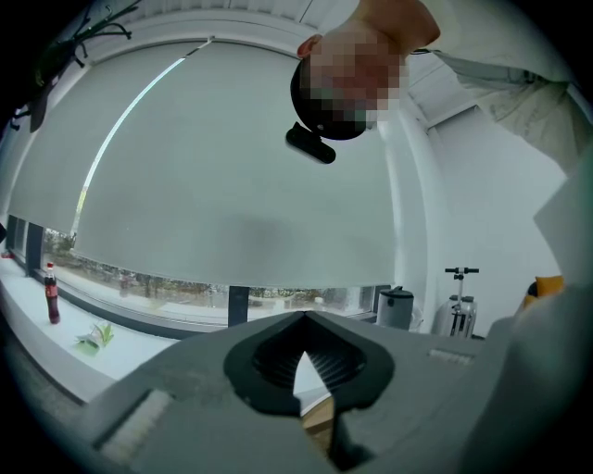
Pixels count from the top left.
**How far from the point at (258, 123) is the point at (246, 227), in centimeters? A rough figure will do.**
around 50cm

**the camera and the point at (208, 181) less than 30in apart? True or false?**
true

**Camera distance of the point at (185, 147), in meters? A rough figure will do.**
around 0.40m

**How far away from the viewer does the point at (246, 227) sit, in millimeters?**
around 464mm

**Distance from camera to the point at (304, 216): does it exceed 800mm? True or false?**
false

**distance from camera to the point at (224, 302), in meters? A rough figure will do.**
around 0.58m

